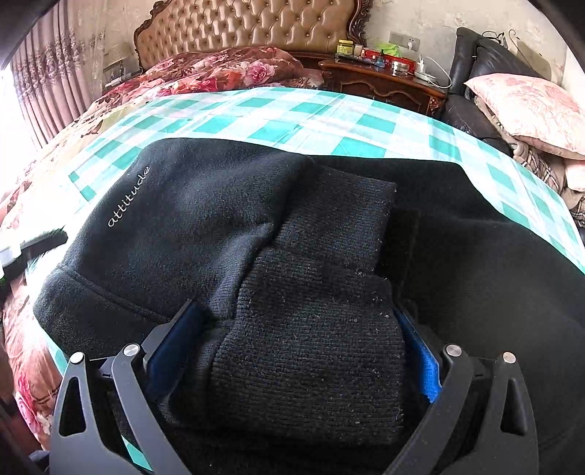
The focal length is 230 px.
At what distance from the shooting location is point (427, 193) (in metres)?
0.155

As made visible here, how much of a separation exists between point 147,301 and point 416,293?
0.153m

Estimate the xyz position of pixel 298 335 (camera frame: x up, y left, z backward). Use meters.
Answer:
(-0.033, -0.002, -0.076)

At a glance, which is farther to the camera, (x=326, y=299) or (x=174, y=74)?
(x=174, y=74)

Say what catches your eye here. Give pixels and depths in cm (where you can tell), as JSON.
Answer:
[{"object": "tufted headboard", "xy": [256, 29]}, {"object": "dark nightstand", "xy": [384, 80], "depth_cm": 71.4}, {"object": "green checked cloth", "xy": [277, 121], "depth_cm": 29.4}, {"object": "ribbed cuffs", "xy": [314, 329], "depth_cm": 7.7}]

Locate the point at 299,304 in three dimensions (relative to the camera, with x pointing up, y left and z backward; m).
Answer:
(-0.024, -0.002, -0.084)

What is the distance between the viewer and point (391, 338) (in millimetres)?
74

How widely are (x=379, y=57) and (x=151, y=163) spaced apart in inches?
46.04

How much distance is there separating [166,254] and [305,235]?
3.17 inches

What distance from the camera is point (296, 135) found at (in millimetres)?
261

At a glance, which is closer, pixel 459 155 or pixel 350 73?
pixel 459 155

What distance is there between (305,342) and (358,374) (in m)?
0.022

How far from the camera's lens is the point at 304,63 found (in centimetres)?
102.7

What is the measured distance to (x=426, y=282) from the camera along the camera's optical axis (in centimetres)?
11.9

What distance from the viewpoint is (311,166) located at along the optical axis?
0.399ft

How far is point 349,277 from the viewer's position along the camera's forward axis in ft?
0.300

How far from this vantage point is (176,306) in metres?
0.100

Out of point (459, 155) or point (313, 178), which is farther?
point (459, 155)
